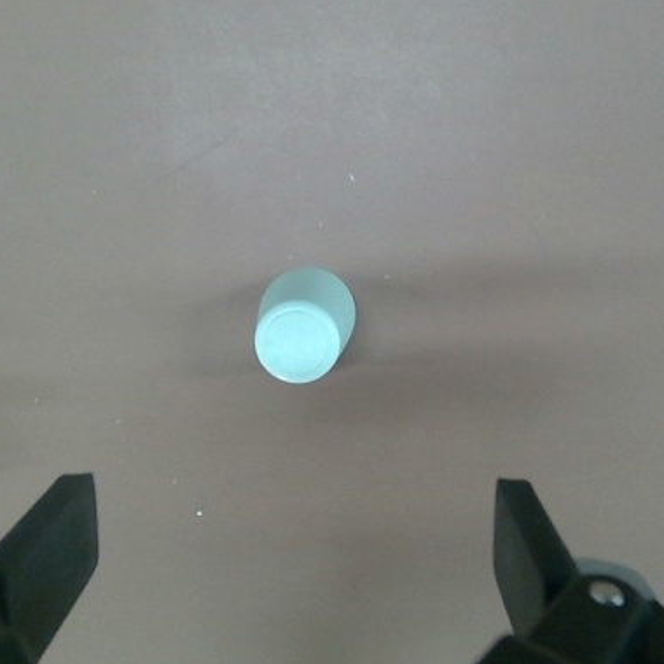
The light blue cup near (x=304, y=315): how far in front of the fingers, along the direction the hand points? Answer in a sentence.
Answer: Projected onto the approach axis, the distance from the fingertips to the light blue cup near (x=304, y=315) comes to 0.272 metres.
